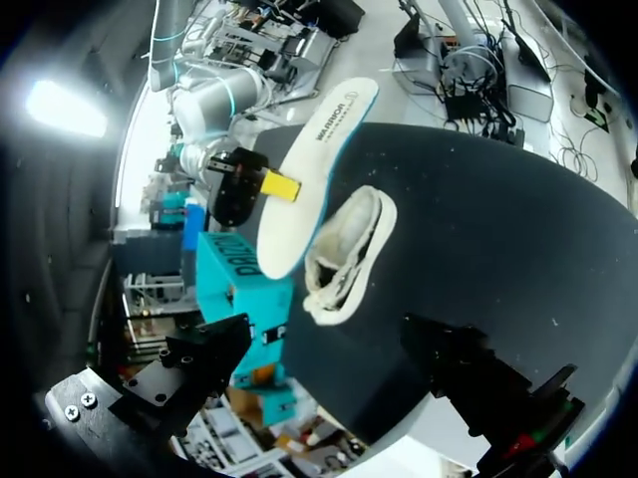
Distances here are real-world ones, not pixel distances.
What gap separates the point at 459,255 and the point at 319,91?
6.190 feet

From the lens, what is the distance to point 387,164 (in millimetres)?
339

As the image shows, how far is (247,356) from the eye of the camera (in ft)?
1.55

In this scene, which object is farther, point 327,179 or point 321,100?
point 321,100

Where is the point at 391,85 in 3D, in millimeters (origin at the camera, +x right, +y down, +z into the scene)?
(431, -1053, 1040)

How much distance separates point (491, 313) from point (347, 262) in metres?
0.23

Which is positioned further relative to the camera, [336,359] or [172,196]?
[172,196]

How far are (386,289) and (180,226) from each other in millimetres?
1897

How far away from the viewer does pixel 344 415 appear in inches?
15.53

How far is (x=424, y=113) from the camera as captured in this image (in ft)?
2.79

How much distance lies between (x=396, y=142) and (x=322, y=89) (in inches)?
66.01

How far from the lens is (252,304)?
43.6 centimetres

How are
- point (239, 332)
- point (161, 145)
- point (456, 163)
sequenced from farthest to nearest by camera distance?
point (161, 145)
point (456, 163)
point (239, 332)

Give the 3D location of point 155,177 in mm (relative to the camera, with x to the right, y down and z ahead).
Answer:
(-4113, -1630, 3644)

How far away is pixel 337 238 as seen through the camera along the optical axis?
35.9 cm

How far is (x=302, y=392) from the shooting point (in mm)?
1350

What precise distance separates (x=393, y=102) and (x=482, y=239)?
4.000 ft

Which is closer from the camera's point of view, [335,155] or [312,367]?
[335,155]

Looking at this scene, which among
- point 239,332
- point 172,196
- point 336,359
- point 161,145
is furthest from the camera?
point 161,145

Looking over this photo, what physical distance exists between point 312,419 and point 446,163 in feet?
5.98

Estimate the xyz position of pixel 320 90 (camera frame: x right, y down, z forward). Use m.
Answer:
(-0.046, -1.382, 1.506)

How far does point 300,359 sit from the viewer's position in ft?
1.65

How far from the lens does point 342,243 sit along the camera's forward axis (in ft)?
1.20
